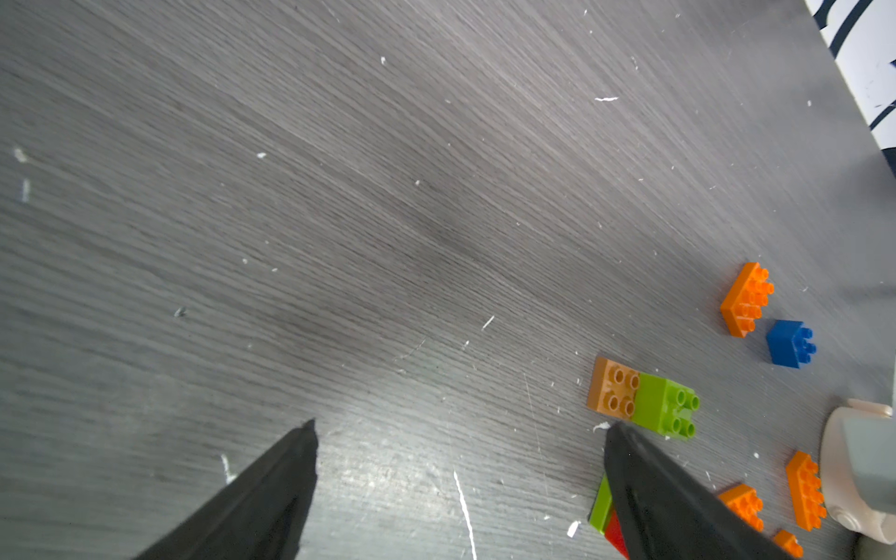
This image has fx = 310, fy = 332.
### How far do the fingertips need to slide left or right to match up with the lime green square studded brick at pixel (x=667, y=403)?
It comes to 13.5 centimeters to the right.

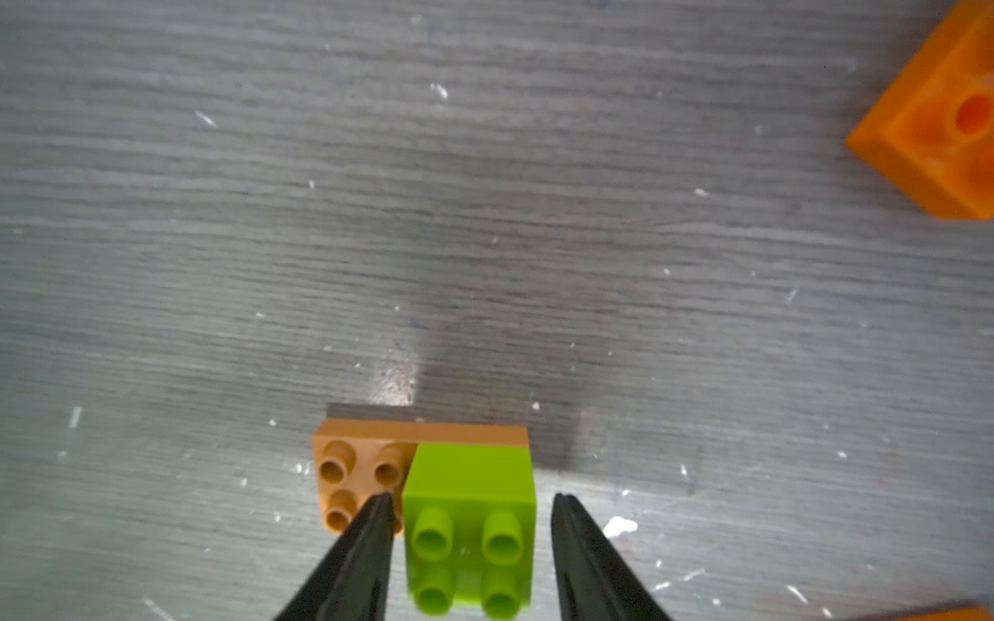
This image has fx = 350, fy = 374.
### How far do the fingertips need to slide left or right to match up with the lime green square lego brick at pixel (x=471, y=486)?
It comes to 0.4 centimeters to the left.

